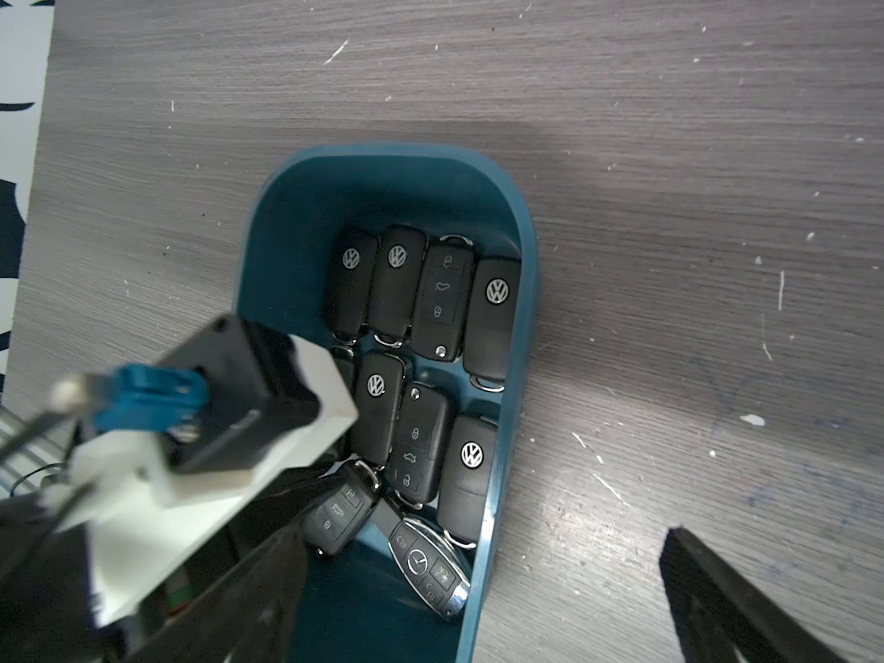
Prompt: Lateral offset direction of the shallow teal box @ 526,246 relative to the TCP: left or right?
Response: Right

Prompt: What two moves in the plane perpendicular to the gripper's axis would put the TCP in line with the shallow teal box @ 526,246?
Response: Right: 1.1 centimeters, up: 5.2 centimeters

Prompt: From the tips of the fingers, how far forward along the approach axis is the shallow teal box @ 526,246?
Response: ~7.8 centimeters

